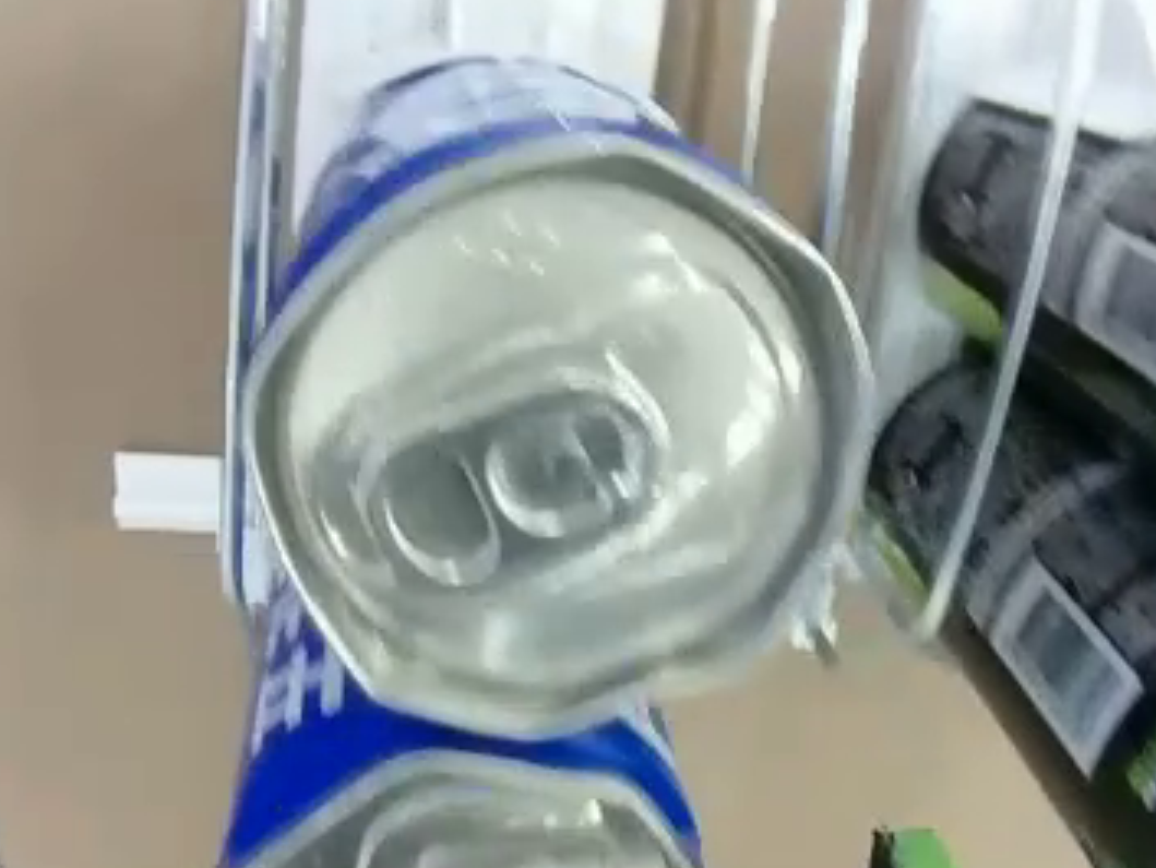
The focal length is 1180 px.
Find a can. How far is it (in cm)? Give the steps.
Pixel: (561, 397)
Endpoints: (276, 316), (839, 511)
Span in the image = √((839 − 276)² + (511 − 316)²) = 596 px
Physical span ≈ 4.9 cm
Depth = focal length × physical span ÷ span in the image = 1180 × 4.9 ÷ 596 = 9.7 cm
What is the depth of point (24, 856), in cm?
29.1
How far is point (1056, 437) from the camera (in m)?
0.193
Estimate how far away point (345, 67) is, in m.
0.204
